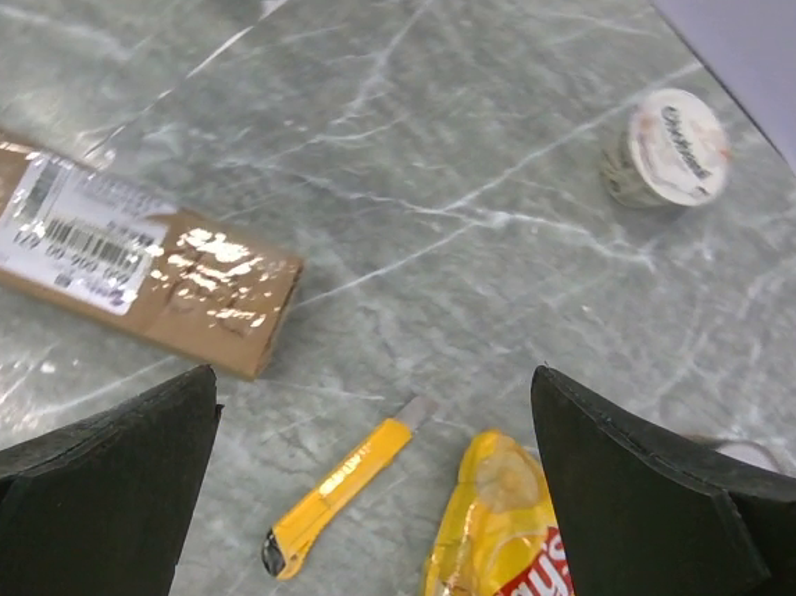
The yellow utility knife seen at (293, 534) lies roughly 9.5 inches from the fingertips.
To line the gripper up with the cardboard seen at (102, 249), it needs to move 5.8 inches left.
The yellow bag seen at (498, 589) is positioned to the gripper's right.
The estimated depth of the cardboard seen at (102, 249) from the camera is 11.2 inches.
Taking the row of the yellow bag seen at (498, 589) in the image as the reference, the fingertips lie above it.
